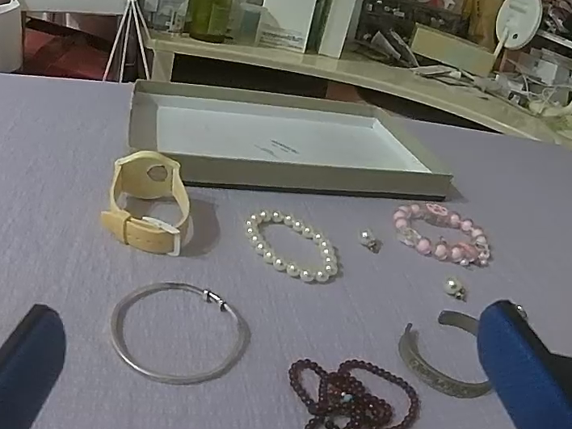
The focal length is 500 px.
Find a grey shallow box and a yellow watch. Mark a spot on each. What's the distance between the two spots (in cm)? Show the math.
Grey shallow box: pixel (233, 138), depth ≈ 50.1 cm
Yellow watch: pixel (144, 174), depth ≈ 34.7 cm
Offset in the image plane ≈ 6.3 cm
Depth offset = 50.1 - 34.7 = 15.4 cm
Straight-line distance = √(offset in the image plane² + depth offset²) = √(6.3² + 15.4²) = 16.6 cm
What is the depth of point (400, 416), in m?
0.221
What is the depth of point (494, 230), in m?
0.428
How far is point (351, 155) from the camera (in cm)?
52.1
